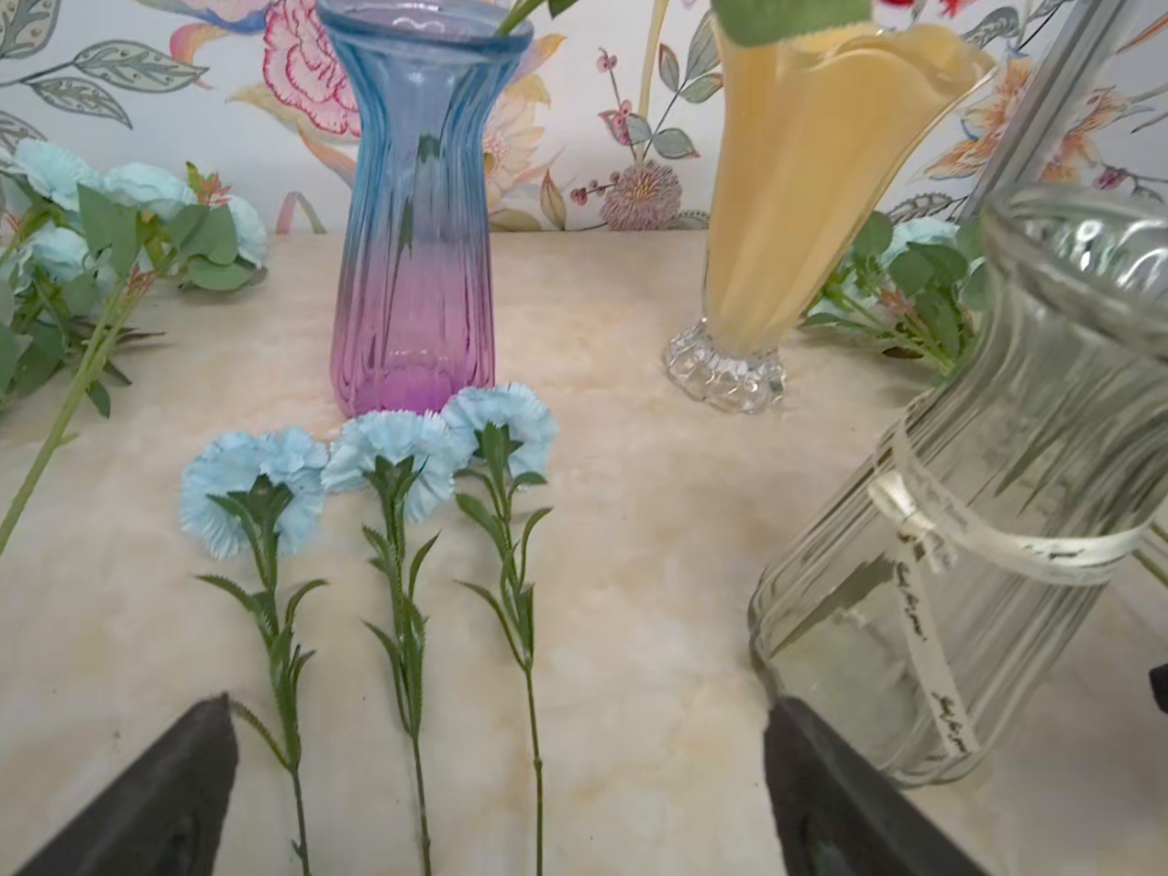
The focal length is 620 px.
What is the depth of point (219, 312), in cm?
47.1
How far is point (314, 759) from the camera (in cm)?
25.0
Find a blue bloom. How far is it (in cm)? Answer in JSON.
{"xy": [396, 434], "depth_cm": 31.5}
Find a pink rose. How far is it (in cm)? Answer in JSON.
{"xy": [304, 75], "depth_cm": 50.5}
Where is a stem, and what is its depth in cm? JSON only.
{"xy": [121, 304], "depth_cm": 38.5}
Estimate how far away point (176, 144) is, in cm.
51.0
